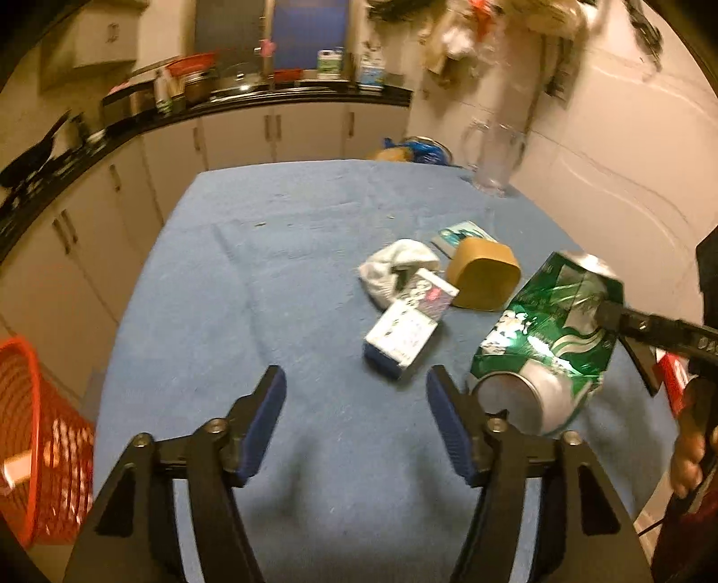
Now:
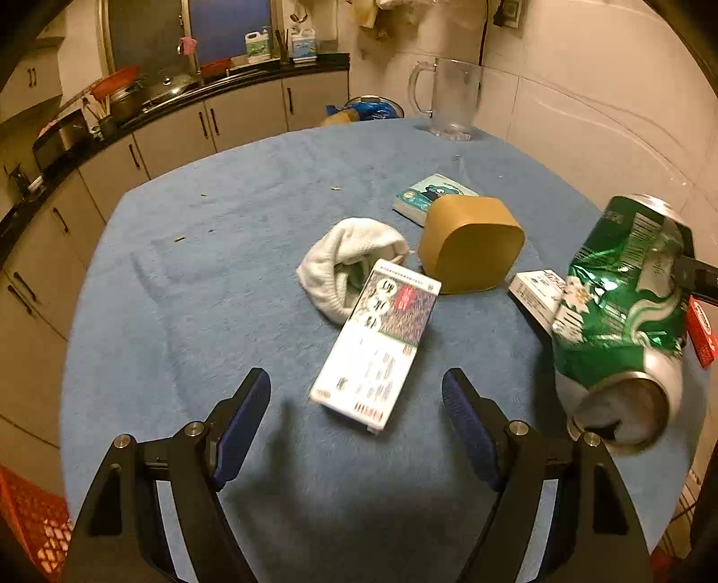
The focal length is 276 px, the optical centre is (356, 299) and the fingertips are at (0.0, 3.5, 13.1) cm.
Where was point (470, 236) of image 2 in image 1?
[482, 268]
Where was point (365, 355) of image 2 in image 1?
[404, 321]
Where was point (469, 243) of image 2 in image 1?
[480, 273]
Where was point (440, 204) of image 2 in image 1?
[466, 241]
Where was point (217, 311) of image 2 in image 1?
[291, 284]
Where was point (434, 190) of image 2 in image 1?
[465, 233]
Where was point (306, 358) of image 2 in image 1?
[358, 326]
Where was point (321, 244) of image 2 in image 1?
[384, 251]
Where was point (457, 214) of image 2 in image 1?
[476, 250]
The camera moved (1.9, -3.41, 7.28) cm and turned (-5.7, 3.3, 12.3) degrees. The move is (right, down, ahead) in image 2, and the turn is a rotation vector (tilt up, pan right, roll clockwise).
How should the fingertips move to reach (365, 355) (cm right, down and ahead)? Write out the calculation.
Match in image 1: (404, 321)
Lens distortion: small
With the camera's turn undone = (404, 321) rotated by (5.7, -3.3, -12.3) degrees = (388, 285)
Disparity in y = 285 − 355 = -70 px
Pixels from centre = 285 − 299 = -14 px
Depth = (focal length × move down − pixels from centre × move ahead) ÷ disparity = (276 × (-3.41) − (-14) × 7.28) ÷ (-70) = (-941.16 − (-101.92)) ÷ (-70) = -839.24 ÷ (-70) = 12.0 cm
Right of the camera = (x − centre x) × depth ÷ focal length = (365 − 356) × 12.0 ÷ 276 = 0.4 cm
Down from the camera = (y − centre y) × depth ÷ focal length = (355 − 299) × 12.0 ÷ 276 = 2.4 cm
Offset = (right, down, depth) − fingertips = (0.4, 2.4, 12.0) − (0.0, 3.5, 13.1) = (0.4, -1.1, -1.1) cm
Between the fingers? maybe
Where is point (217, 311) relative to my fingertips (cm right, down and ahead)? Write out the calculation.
Match in image 1: (291, 284)
Lens distortion: too large to triangulate
Depth by eye ≈ 17.8 cm
Right of the camera ≈ -9.9 cm
Down from the camera ≈ 0.9 cm
Offset = (right, down, depth) − fingertips = (-9.9, 0.9, 17.8) − (0.0, 3.5, 13.1) = (-9.9, -2.6, 4.7) cm
Between the fingers? no
